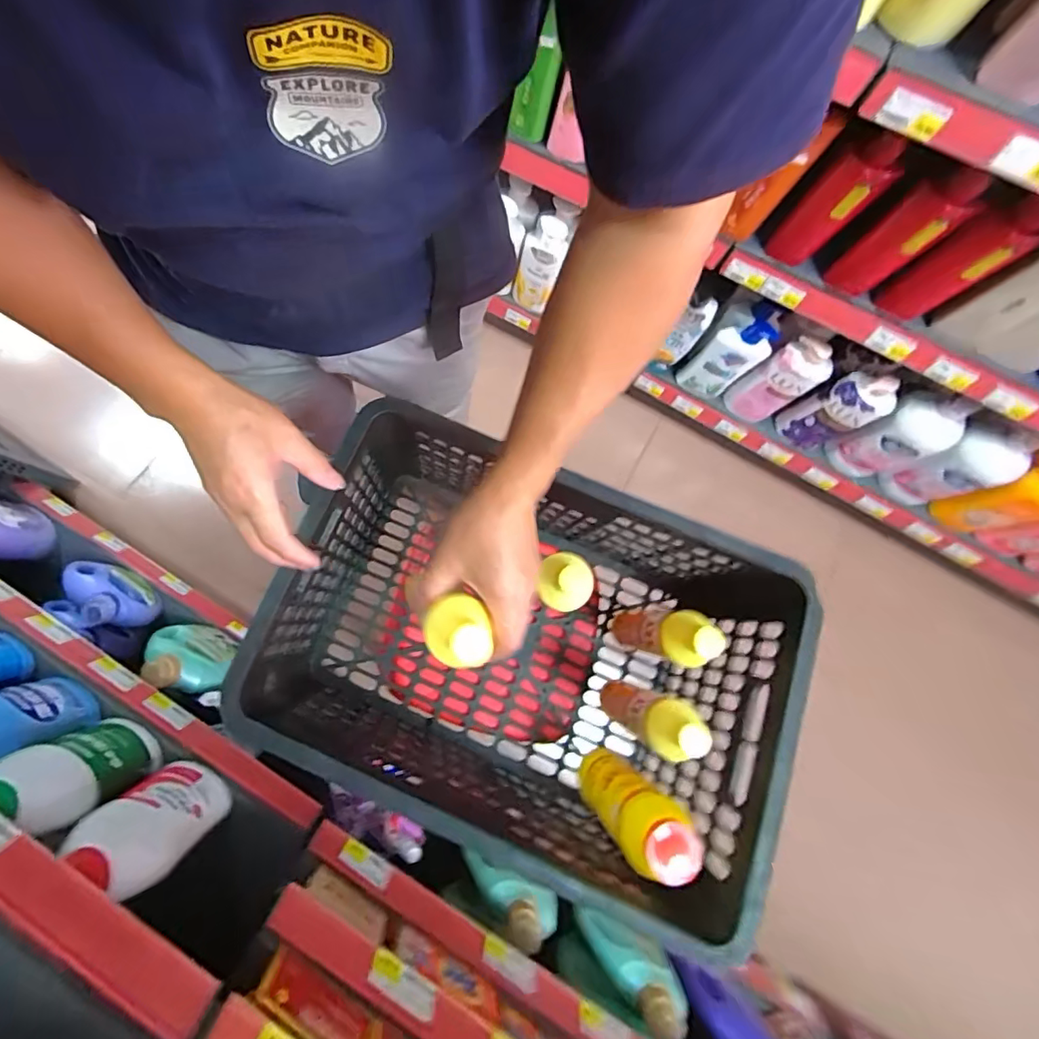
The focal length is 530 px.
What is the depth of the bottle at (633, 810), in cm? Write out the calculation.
Edges: (595, 750), (690, 884)
Actual span ≈ 17.5 cm
Span in the image = √((690 − 595)² + (884 − 750)²) = 164 px
Distance from the camera = focal length × actual span ÷ span in the image = 530 × 17.5 ÷ 164 = 56.6 cm
